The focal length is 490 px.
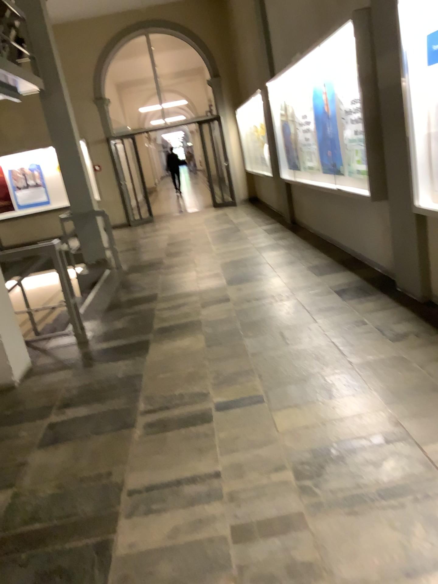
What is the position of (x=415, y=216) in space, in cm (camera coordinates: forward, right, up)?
(353, 142, 53)

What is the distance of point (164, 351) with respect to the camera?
12.6 ft

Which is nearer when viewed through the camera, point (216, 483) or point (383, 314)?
point (216, 483)

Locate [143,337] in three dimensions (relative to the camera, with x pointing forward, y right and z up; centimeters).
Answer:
(423, -66, -41)

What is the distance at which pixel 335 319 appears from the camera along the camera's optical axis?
150 inches

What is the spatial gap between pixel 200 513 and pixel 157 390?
4.09 feet

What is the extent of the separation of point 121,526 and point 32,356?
2.53 meters

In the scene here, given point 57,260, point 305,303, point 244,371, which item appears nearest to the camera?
point 244,371

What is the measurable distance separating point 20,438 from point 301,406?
1.68 m

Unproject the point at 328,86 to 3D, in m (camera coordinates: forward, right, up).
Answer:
(4.80, 1.07, 2.01)

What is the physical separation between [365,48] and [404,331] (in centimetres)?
223

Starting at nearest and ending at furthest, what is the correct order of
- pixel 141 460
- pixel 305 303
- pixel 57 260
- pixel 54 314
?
1. pixel 141 460
2. pixel 305 303
3. pixel 57 260
4. pixel 54 314

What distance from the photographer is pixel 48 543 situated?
79.7 inches

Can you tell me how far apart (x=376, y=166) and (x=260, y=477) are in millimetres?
2802

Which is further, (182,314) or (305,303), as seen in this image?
(182,314)

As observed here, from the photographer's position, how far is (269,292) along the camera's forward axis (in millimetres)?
4746

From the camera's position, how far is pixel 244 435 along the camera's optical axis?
2.50m

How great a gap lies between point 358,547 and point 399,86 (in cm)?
290

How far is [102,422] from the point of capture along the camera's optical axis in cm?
292

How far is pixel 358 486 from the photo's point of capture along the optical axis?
2.00 m

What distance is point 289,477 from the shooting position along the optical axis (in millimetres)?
2127

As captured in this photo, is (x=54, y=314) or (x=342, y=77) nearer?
(x=342, y=77)

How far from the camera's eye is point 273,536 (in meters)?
1.82
